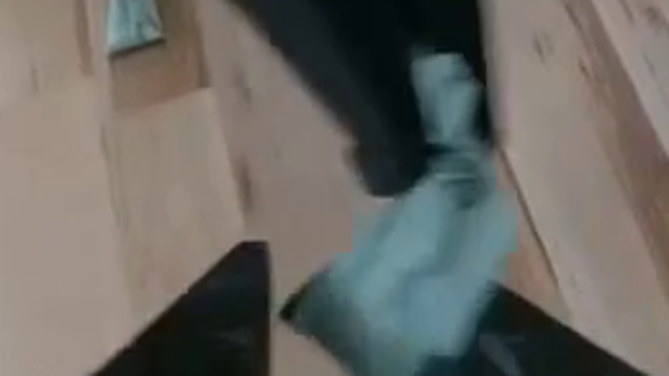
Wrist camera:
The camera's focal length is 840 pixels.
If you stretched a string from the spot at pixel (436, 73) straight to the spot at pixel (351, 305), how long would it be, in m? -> 0.03 m.
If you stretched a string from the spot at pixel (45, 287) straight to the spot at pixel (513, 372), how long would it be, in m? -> 0.23 m.
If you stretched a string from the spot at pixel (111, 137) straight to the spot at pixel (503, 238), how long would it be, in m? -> 0.23 m.
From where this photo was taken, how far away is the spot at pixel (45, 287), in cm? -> 28 cm.
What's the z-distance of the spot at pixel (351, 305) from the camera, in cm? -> 9 cm.
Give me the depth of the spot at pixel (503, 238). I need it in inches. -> 4 in.
